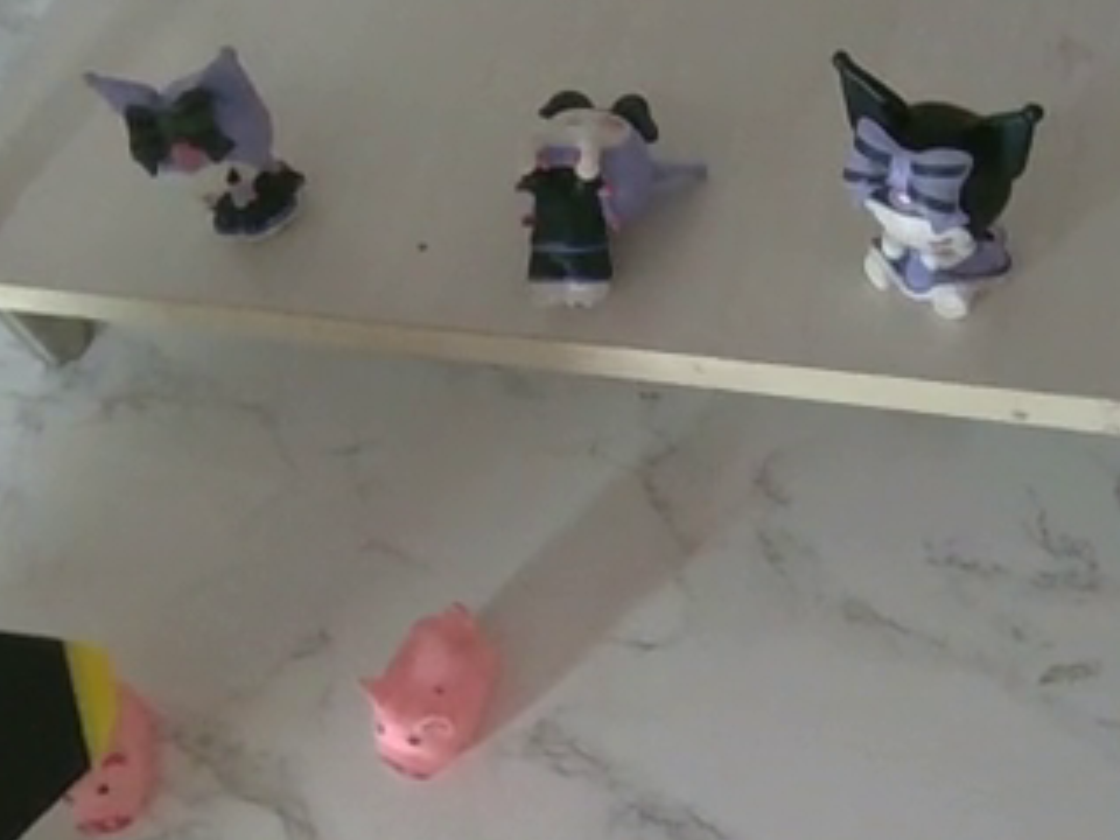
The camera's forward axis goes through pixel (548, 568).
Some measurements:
[request] How many cm is the purple figurine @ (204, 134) from the camera along each axis? The axes are x forward, y left, z up; give signed x, y, z.
[reply] (38.6, 9.7, 12.2)
[request] Give the position of the small pink pig toy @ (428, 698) in the camera frame (x forward, y left, z up), in cm.
[reply] (38.8, 3.4, -3.7)
